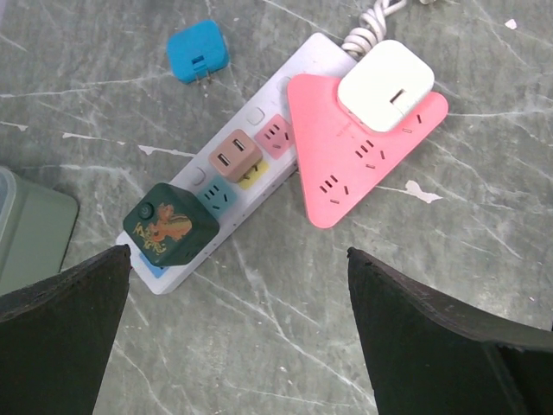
1. What's the minimum gripper opening that fits around the blue folding plug at 196,47?
[A] 2 cm
[B] 1 cm
[C] 7 cm
[D] 4 cm
C
2. check: width of the grey-white adapter plug at 387,84 < 14 cm?
[A] No
[B] Yes
B
3. Identify the one closer to the camera: the blue folding plug at 196,47 or the grey-white adapter plug at 387,84.
[A] the grey-white adapter plug
[B] the blue folding plug
A
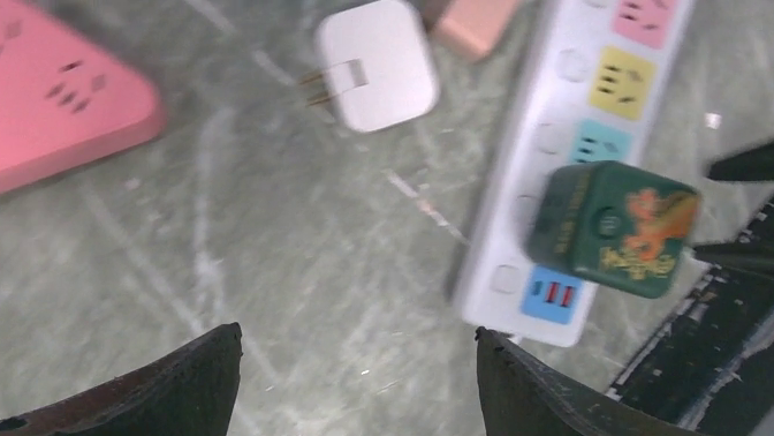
4. What's the minimum gripper opening that fits around the dark green cube-shaped plug at 617,213?
[A] 7 cm
[B] 11 cm
A
5. Identify the one closer to the camera: the white adapter at 370,38 or the pink adapter at 17,102.
[A] the pink adapter
[B] the white adapter
A
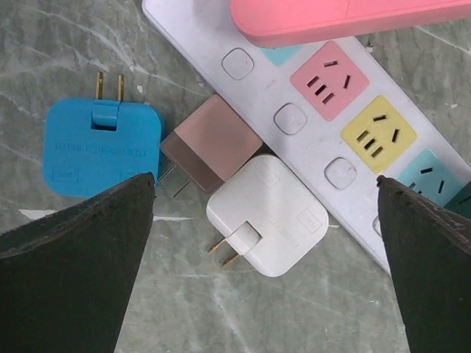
6. What's the minimum gripper opening that fits around the adapter at 210,144?
[A] 2 cm
[B] 4 cm
[C] 9 cm
[D] 1 cm
B
